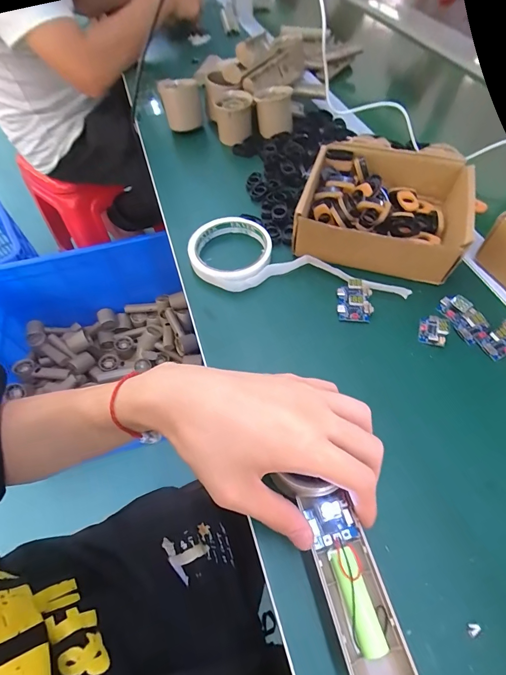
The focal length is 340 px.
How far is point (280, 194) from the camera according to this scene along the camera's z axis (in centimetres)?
41.6

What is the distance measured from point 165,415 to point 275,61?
57.1 centimetres

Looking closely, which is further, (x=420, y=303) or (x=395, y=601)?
(x=420, y=303)

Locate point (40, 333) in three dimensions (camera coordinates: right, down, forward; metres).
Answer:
(-0.631, -0.011, 1.003)

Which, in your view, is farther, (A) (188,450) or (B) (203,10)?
(B) (203,10)

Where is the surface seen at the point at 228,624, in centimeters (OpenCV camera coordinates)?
(-2.5, 28.6, 33.6)

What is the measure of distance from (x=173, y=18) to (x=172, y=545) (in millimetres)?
894

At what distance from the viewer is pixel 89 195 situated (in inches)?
36.16

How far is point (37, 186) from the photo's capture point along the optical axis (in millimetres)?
937

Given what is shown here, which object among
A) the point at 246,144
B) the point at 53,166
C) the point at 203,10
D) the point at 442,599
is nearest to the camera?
the point at 442,599

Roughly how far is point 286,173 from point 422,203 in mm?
172

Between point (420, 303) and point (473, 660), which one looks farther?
point (420, 303)

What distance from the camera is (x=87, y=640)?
26.3cm

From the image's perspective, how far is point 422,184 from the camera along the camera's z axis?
408 millimetres

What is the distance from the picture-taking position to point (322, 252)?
363 millimetres

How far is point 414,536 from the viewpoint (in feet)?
0.771

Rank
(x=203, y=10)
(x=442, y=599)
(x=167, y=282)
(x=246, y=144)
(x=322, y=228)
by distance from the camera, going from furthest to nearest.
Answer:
(x=167, y=282), (x=203, y=10), (x=246, y=144), (x=322, y=228), (x=442, y=599)

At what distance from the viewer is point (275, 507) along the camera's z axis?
0.198 metres

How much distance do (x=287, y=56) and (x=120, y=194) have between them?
1.907 feet

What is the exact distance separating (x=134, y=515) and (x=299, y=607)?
258 mm

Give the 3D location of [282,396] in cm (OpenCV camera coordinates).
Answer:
(1.8, 3.6, 20.8)

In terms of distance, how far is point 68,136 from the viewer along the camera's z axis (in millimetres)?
774

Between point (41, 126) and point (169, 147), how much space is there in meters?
0.419
